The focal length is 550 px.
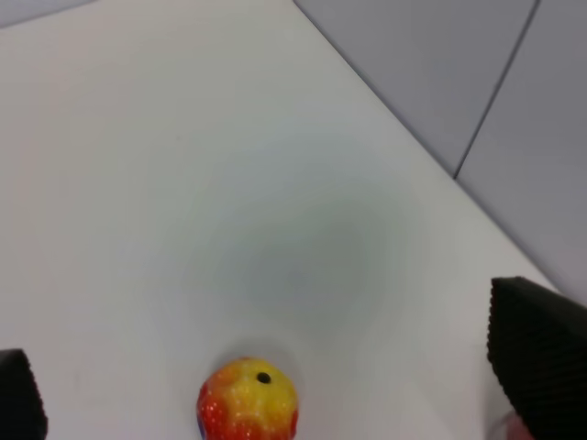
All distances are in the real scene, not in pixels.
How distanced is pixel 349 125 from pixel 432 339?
245 millimetres

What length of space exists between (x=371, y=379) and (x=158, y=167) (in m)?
0.275

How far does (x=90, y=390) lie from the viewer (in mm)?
398

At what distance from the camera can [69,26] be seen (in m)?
0.641

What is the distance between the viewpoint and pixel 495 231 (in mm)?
511

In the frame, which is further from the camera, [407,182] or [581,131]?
[407,182]

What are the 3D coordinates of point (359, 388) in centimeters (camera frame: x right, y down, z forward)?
(5.1, 12.3, 41.5)

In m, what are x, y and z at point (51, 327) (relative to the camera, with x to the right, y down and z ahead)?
(-0.181, 0.079, 0.423)

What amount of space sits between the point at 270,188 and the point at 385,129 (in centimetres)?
14.8

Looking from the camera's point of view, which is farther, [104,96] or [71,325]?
[104,96]

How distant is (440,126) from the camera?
0.524 meters

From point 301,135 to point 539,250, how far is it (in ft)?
0.820

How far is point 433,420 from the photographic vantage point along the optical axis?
15.96 inches

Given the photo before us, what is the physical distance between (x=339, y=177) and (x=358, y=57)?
0.165m

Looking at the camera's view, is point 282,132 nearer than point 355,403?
No

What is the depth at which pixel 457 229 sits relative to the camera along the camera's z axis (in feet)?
1.676

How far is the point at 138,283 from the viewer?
0.452m

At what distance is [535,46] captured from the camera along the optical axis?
1.267ft

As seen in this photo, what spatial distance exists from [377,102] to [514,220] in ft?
0.673

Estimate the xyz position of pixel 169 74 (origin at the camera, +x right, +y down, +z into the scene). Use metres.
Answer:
(-0.133, -0.163, 0.607)

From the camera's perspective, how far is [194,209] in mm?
501
